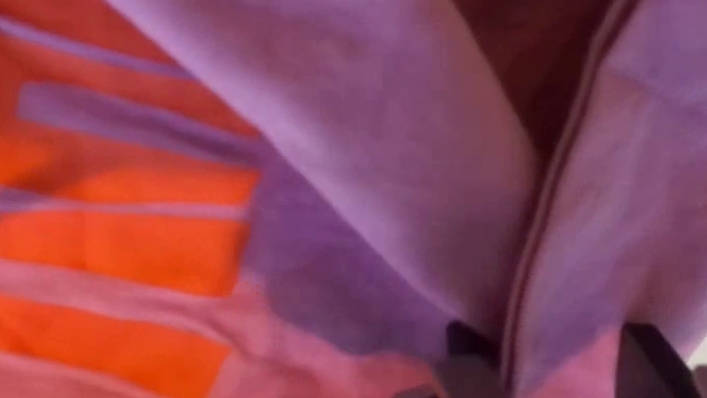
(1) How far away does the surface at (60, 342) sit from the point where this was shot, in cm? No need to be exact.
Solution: Approximately 16 cm.
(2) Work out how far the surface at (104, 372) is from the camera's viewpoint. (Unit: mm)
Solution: About 161 mm from the camera.
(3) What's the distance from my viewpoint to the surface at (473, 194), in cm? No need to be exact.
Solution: The surface at (473, 194) sits about 14 cm away.
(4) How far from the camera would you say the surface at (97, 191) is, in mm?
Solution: About 143 mm from the camera.
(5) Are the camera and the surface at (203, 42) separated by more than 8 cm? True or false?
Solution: True.
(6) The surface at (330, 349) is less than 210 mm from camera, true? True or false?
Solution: True.
